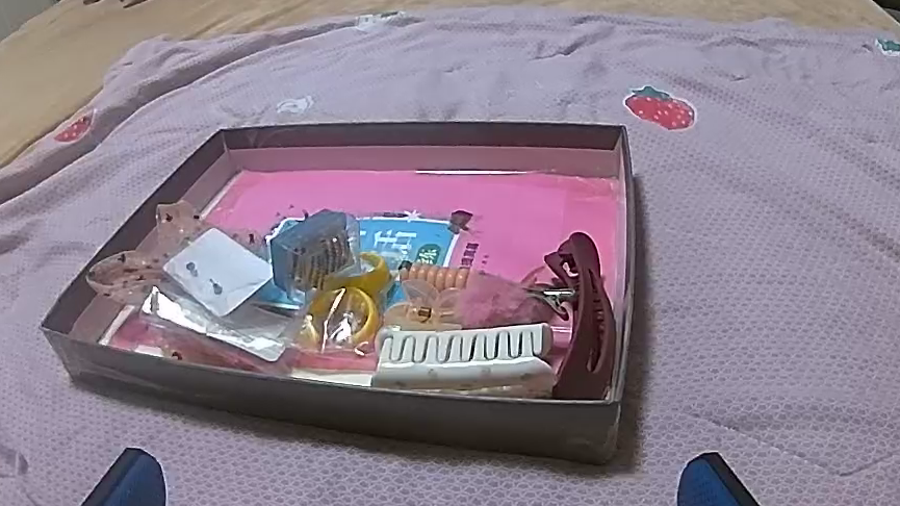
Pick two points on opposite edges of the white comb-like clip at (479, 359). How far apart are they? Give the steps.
Real size ≈ 6.7 cm
Endpoints: (379, 359), (544, 359)
Size in pixels = 544 - 379 = 165 px
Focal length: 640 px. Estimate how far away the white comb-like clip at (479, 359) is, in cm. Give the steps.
Depth = focal length · real size / size in pixels = 640 · 6.7 / 165 = 26.0 cm
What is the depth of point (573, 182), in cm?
40.7
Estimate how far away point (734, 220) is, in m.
0.344
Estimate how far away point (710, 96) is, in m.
0.465
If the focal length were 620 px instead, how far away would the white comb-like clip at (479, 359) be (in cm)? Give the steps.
Depth = focal length · real size / size in pixels = 620 · 6.7 / 165 = 25.2 cm
